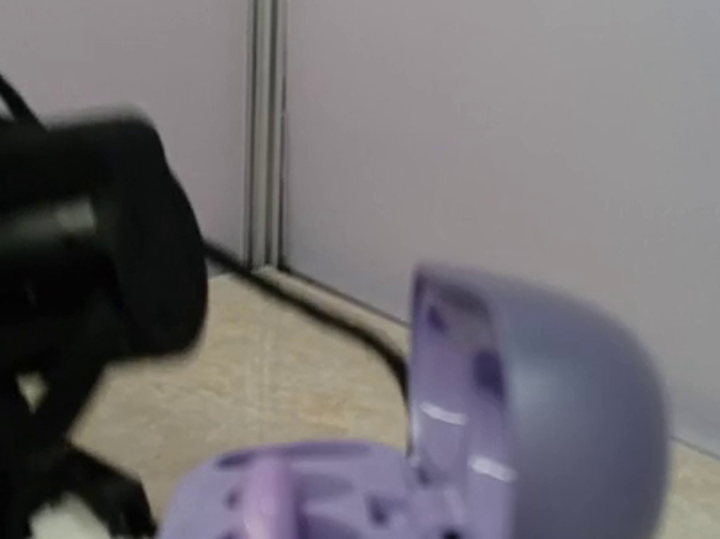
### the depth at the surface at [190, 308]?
10.2 in.

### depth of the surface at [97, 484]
11.6 in.

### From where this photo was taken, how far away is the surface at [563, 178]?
29.0 in.

